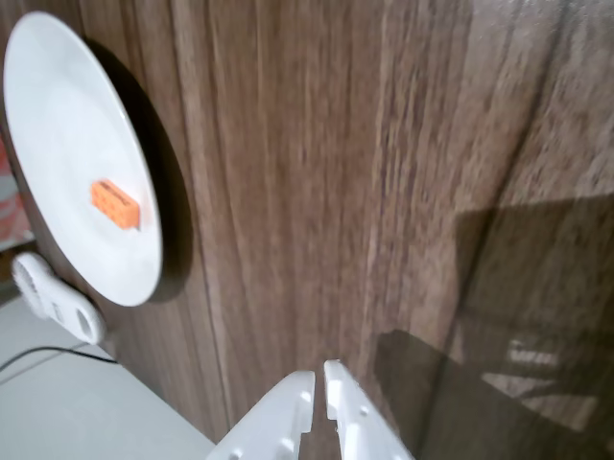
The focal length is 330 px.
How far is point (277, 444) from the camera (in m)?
0.071
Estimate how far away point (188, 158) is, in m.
0.185
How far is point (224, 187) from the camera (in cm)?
17.4
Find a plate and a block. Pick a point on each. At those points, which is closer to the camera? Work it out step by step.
Plate: at (57, 116), depth ≈ 24.7 cm
Block: at (115, 205), depth ≈ 22.1 cm
Comparison: 22.1 < 24.7
Answer: block
